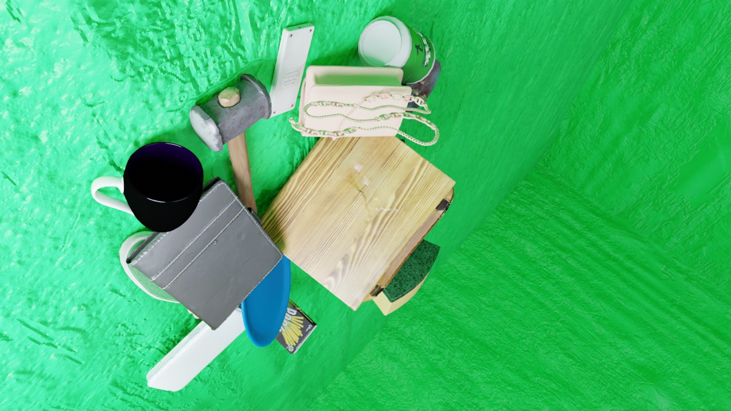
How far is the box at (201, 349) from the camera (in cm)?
100.0
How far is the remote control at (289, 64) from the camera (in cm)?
72.2
